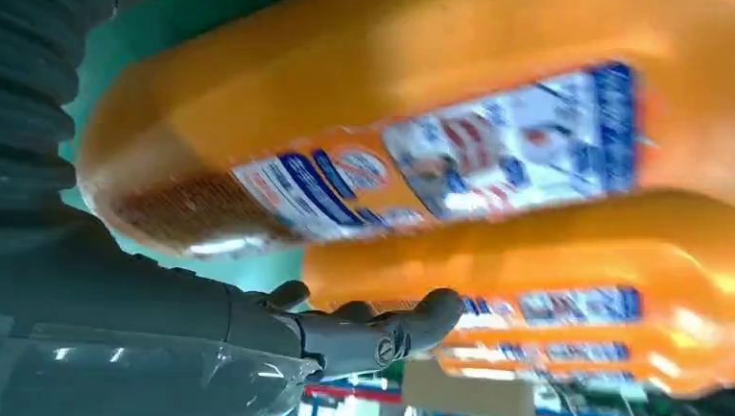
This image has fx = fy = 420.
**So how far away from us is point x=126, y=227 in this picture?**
I'd say 157 mm.

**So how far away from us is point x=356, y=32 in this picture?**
I'd say 93 mm.

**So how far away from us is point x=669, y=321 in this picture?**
I'd say 194 mm.

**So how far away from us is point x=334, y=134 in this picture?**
I'd say 105 mm.

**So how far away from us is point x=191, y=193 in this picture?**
I'd say 133 mm.

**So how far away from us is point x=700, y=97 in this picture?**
I'd say 82 mm.

